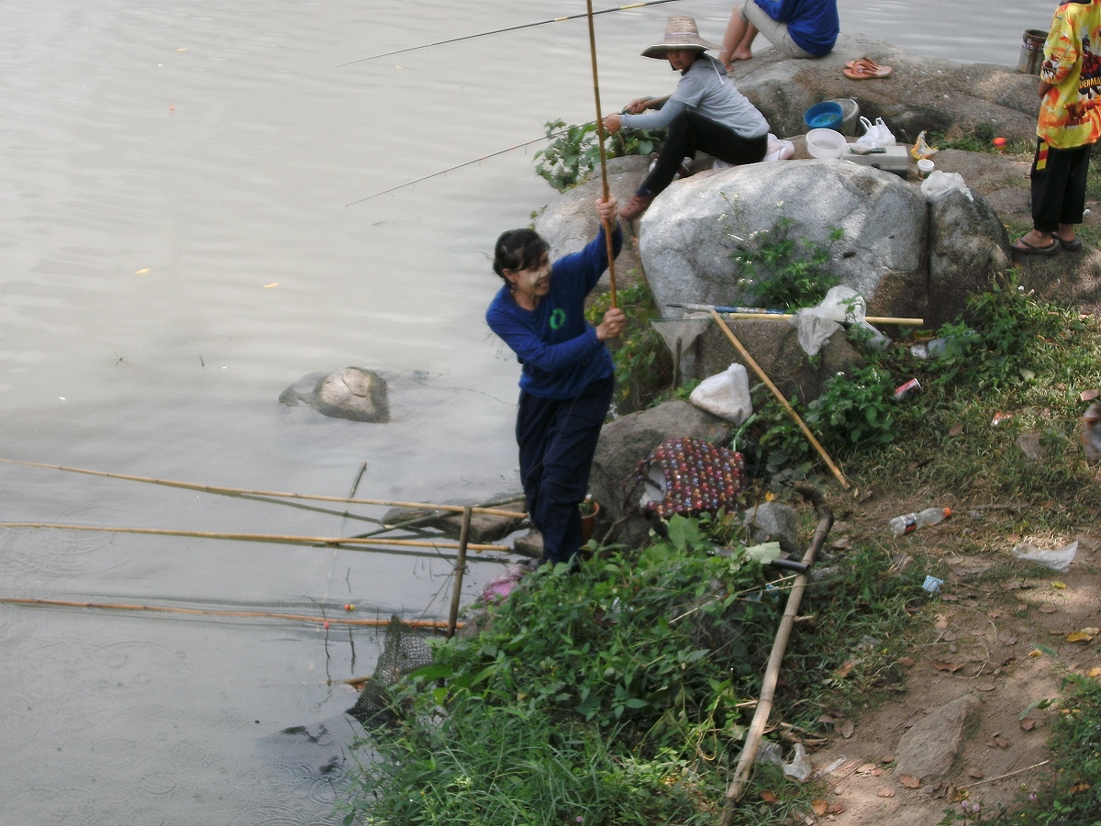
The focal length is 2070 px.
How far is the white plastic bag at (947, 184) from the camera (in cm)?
1066.4
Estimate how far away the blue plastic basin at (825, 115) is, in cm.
1375.8
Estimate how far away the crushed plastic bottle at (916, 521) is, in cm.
824.2
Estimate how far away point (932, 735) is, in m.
6.129
